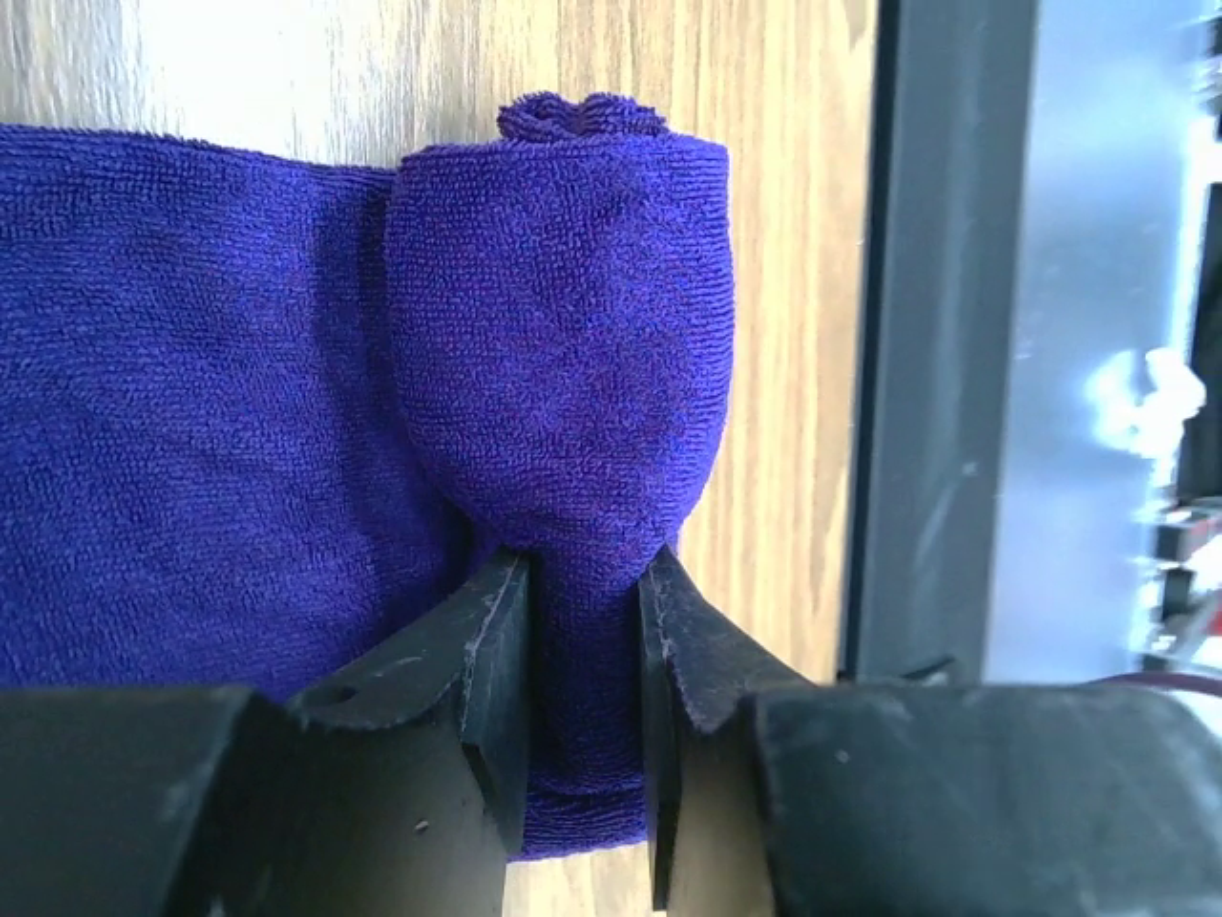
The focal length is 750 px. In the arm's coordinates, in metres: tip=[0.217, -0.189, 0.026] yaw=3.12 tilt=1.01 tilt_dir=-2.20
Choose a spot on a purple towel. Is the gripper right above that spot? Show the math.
Purple towel: pixel (230, 381)
Spot straight below the gripper: (517, 533)
Gap right in the image: about -0.060 m
Gap up in the image: about 0.035 m
Image right, in the arm's axes = (cos(yaw), sin(yaw)) = (cos(3.12), sin(3.12)) = (-1.000, 0.022)
Image up, in the arm's axes = (-sin(yaw), cos(yaw)) = (-0.022, -1.000)
Move = gap right * image right + gap up * image up = -0.060 * (-1.000, 0.022) + 0.035 * (-0.022, -1.000) = (0.059, -0.036) m
Target = tip + move = (0.217, -0.189) + (0.059, -0.036) = (0.276, -0.225) m
Distance to move = sqrt(0.059^2 + (-0.036)^2) = 0.069 m
Lined up (within 0.02 m)? 0.069 >= 0.02, so no
